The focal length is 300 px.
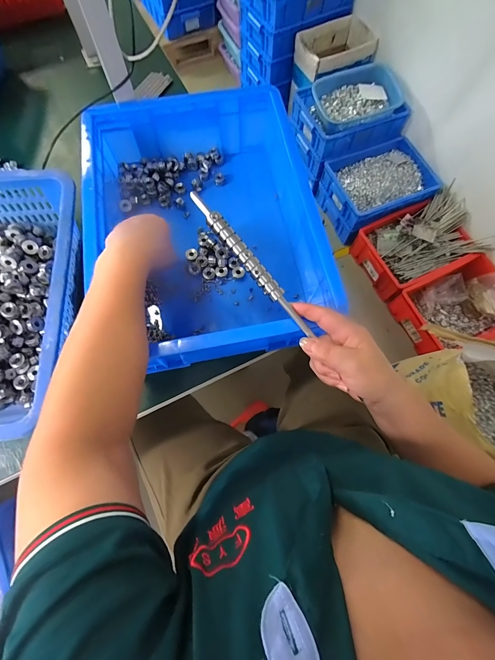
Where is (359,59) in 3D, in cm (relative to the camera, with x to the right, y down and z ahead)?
(52.3, -126.0, 138.2)

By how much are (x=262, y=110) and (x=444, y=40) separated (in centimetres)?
124.8

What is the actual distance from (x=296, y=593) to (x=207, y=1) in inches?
97.17

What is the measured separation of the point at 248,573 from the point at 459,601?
0.119m

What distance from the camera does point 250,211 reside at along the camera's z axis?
53.0 cm

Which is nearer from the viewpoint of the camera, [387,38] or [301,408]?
[301,408]

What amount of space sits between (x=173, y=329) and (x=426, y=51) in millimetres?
1656

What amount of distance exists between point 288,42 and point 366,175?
0.709 meters

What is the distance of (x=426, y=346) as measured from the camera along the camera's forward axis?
46.17 inches

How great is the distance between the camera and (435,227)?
130.0cm

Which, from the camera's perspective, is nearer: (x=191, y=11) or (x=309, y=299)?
(x=309, y=299)

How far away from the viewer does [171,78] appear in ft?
2.059

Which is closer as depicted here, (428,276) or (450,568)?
(450,568)

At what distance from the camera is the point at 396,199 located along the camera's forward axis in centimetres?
130.2

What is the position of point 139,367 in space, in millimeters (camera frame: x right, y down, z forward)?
(-112, 39, 307)

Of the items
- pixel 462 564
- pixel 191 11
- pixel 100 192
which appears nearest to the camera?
pixel 462 564

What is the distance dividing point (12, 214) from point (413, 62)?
5.695ft

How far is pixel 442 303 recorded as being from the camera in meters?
1.305

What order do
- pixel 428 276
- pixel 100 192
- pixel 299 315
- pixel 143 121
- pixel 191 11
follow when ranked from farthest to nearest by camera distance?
pixel 191 11 > pixel 428 276 > pixel 143 121 > pixel 100 192 > pixel 299 315

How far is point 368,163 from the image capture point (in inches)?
54.35

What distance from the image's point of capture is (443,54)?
1.181 metres

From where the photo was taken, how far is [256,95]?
1.562ft

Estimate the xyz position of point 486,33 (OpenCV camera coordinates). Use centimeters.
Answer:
(79.4, -98.6, 98.9)
